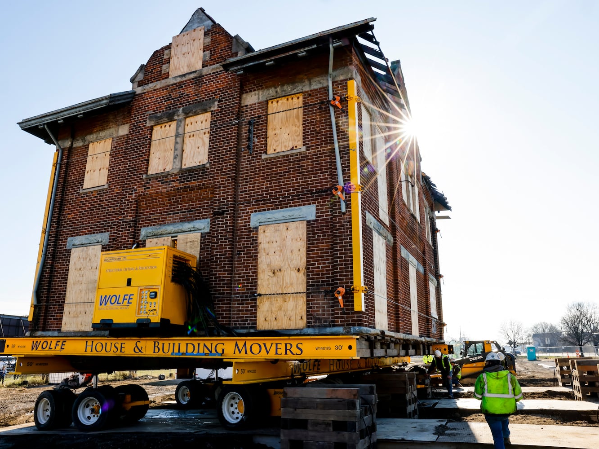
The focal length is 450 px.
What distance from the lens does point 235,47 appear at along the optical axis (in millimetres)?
12711

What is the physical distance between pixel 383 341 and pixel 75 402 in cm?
746

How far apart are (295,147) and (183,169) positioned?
3.38m

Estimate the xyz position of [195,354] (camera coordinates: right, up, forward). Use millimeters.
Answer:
(-2146, -2703, 9343)

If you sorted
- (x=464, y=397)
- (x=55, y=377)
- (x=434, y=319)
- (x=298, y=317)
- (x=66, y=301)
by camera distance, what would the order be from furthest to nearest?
(x=55, y=377)
(x=434, y=319)
(x=464, y=397)
(x=66, y=301)
(x=298, y=317)

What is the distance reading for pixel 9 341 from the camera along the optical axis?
1180cm

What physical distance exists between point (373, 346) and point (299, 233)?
3017 mm

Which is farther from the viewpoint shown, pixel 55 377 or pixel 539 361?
pixel 539 361

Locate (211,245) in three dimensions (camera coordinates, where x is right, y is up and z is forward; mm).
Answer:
(-2226, -529, 11415)

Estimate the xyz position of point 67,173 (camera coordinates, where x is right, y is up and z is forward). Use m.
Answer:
(-7.56, 1.68, 14.78)

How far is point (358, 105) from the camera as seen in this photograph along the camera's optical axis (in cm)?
1114

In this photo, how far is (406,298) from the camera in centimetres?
1443

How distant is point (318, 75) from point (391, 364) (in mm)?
10149

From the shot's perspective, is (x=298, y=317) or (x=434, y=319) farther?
(x=434, y=319)

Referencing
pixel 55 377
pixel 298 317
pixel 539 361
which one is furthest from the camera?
pixel 539 361

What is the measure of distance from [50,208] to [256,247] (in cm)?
772

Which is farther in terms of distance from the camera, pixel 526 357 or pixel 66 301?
pixel 526 357

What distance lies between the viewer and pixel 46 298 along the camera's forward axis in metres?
13.5

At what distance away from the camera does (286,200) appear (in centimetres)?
1083

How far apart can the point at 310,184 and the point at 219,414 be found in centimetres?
544

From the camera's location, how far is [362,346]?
896 centimetres

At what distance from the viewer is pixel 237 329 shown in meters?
10.6

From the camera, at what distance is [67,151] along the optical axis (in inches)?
592
